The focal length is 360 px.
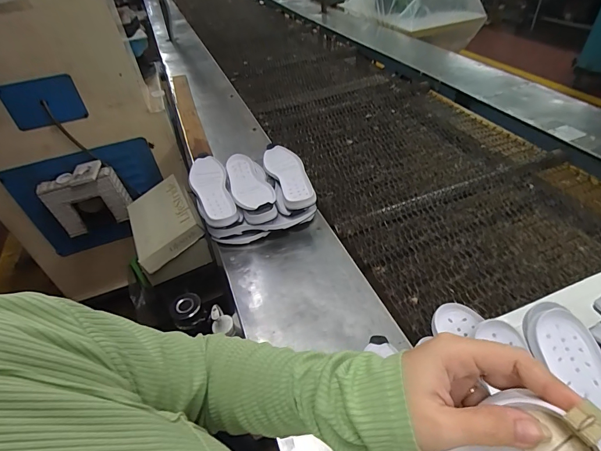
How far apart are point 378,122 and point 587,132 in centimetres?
64.4

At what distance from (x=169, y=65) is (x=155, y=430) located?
206.4 cm

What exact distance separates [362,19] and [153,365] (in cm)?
273.7

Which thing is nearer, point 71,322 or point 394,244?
point 71,322

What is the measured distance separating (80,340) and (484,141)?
4.011ft

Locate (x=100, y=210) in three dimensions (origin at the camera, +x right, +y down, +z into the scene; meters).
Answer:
(-0.711, -0.053, 1.283)

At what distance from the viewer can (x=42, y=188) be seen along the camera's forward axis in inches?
45.90

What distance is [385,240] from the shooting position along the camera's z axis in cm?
84.7

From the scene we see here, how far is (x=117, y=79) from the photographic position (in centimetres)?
108.6

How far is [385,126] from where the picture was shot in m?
1.266

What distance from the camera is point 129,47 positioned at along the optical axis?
4.092ft

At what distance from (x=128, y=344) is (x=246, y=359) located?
11.0 cm

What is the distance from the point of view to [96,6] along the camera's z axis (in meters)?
0.928

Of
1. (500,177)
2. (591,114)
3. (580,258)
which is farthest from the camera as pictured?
(591,114)

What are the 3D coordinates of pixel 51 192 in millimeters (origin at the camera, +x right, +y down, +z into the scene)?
(-807, -107, 1167)

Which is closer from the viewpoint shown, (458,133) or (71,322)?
(71,322)

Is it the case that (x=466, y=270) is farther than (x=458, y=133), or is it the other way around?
(x=458, y=133)

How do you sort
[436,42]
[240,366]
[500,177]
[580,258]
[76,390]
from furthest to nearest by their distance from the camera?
[436,42] > [500,177] > [580,258] > [240,366] > [76,390]

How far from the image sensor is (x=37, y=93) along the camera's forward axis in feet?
3.361

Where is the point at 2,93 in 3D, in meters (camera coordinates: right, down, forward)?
(-0.839, -0.372, 1.004)

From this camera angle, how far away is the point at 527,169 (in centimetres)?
100.8

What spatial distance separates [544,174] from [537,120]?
326 millimetres

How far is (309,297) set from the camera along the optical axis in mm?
721
